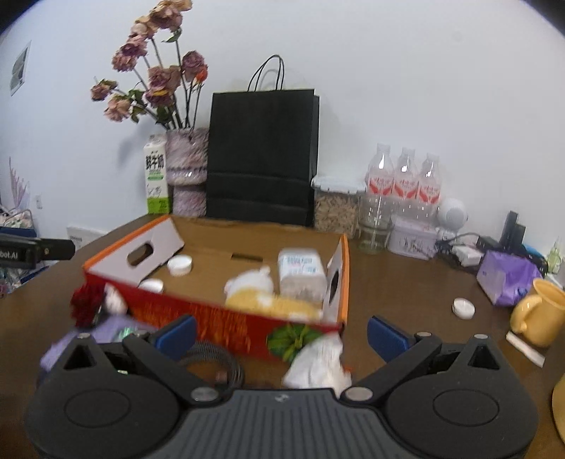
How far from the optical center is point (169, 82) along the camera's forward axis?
0.444 m

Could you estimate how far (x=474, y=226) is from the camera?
572 mm

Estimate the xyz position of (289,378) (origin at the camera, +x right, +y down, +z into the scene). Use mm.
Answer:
(5, 105, 209)

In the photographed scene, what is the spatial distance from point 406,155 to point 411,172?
0.043 m

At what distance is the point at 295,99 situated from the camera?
47.8cm

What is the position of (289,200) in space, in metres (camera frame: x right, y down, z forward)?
(0.013, -0.121, 0.572)

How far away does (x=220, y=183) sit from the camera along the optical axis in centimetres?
60.1

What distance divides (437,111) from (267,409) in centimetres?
69.4

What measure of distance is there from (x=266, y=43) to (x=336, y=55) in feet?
0.610

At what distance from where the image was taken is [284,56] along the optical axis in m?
0.530

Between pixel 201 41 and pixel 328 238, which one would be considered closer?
pixel 328 238

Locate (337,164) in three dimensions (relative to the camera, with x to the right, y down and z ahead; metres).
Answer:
(0.136, -0.226, 0.621)

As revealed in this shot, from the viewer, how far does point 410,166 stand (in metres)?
0.551

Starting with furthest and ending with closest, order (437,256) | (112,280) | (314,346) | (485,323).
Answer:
1. (437,256)
2. (485,323)
3. (112,280)
4. (314,346)

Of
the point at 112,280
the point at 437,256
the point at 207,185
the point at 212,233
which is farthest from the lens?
the point at 207,185

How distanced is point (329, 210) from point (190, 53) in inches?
18.77

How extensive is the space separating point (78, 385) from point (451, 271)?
1.917 ft

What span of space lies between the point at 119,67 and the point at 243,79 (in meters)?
0.338

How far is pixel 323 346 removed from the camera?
22.0 centimetres

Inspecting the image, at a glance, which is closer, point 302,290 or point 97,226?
point 302,290

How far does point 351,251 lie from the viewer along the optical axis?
1.731 feet

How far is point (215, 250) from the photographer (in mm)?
483

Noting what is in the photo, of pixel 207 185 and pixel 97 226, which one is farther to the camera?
pixel 97 226
